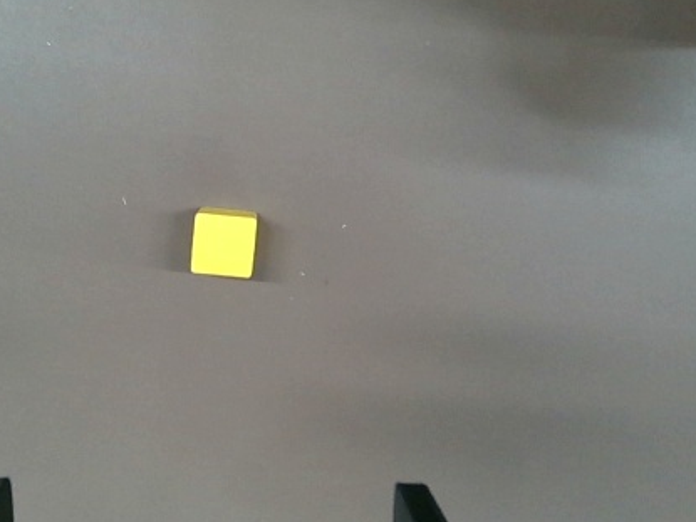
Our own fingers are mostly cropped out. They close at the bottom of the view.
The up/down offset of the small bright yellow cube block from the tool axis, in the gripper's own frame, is 0.041m up.
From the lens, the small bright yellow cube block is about 0.520m away.
